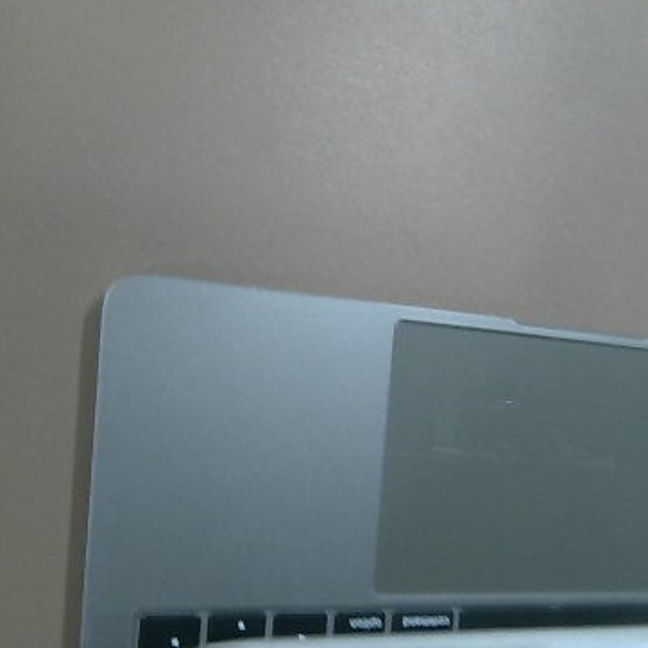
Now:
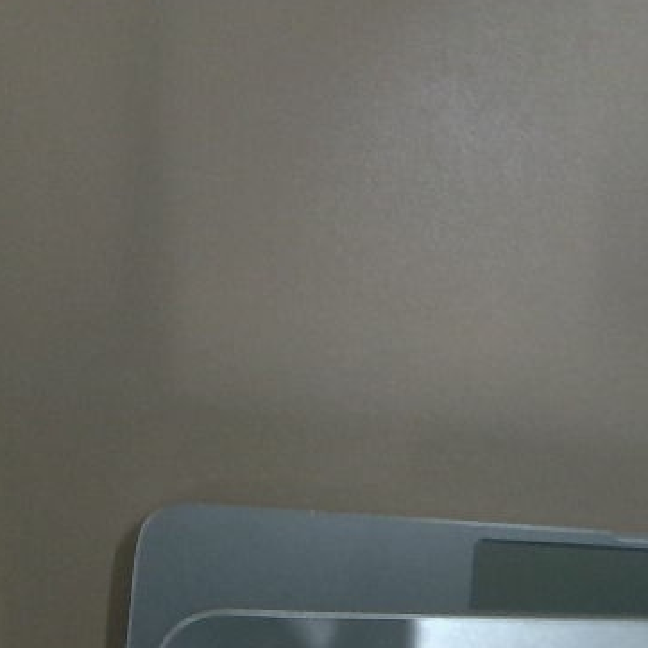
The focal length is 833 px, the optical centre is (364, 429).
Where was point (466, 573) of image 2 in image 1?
[387, 348]
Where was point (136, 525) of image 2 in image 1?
[101, 294]
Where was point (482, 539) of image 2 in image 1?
[401, 320]
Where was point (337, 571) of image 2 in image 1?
[276, 340]
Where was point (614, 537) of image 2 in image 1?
[517, 324]
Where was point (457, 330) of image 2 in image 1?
[381, 137]
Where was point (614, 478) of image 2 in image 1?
[519, 277]
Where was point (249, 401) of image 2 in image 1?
[197, 191]
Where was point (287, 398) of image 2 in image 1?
[230, 190]
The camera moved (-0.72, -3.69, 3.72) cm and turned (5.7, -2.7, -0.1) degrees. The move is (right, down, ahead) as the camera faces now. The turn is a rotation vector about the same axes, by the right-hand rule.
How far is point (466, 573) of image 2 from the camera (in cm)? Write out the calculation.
In image 1: (387, 348)
Lens distortion: small
With the camera's turn undone = (387, 348) rotated by (-5.7, 2.7, 0.1) degrees = (426, 431)
Parallax in y = 431 − 573 = -142 px
Pixels from centre = 431 − 429 = 2 px
Depth = (focal length × move down − pixels from centre × move ahead) ÷ parallax = (833 × (-3.69) − 2 × 3.72) ÷ (-142) = (-3073.77 − 7.44) ÷ (-142) = -3081.21 ÷ (-142) = 21.7 cm
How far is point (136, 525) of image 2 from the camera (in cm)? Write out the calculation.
In image 1: (101, 294)
Lens distortion: small
With the camera's turn undone = (101, 294) rotated by (-5.7, 2.7, 0.1) degrees = (146, 379)
Parallax in y = 379 − 525 = -146 px
Pixels from centre = 379 − 429 = -50 px
Depth = (focal length × move down − pixels from centre × move ahead) ÷ parallax = (833 × (-3.69) − (-50) × 3.72) ÷ (-146) = (-3073.77 − (-186)) ÷ (-146) = -2887.77 ÷ (-146) = 19.8 cm
